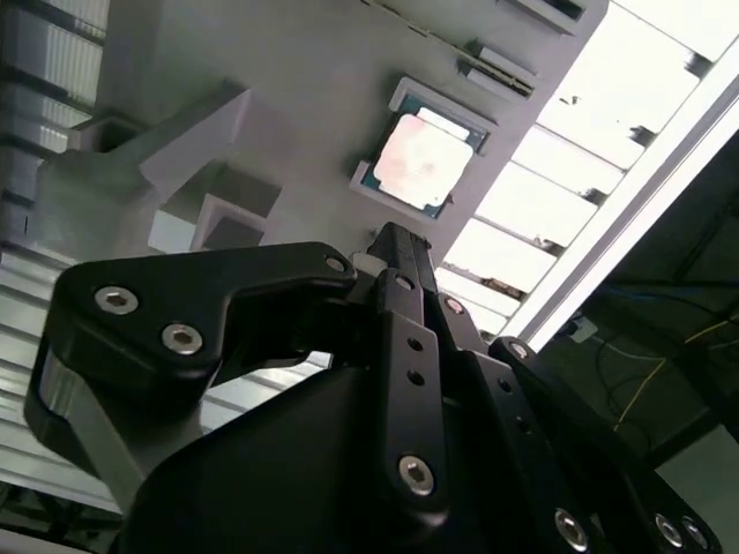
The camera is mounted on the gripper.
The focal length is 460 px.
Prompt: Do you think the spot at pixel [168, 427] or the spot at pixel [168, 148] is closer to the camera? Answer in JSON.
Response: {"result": "spot at pixel [168, 427]"}

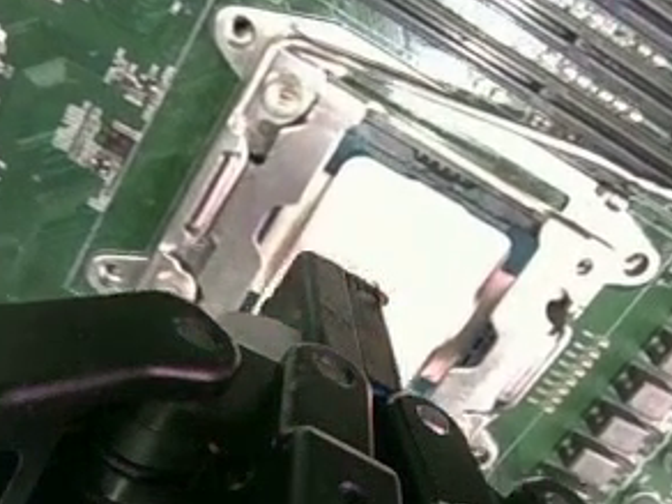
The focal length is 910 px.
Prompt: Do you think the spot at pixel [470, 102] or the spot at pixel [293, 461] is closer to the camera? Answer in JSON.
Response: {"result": "spot at pixel [293, 461]"}

